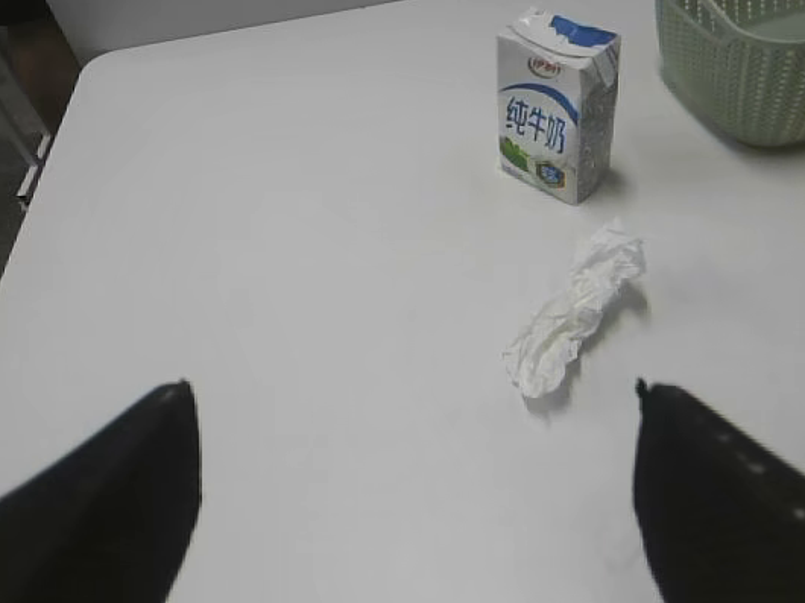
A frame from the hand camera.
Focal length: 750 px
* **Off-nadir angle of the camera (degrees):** 40
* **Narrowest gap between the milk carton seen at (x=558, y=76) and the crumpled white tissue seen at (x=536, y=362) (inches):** 2
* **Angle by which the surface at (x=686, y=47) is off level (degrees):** 85
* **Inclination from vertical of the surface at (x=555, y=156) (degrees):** 2
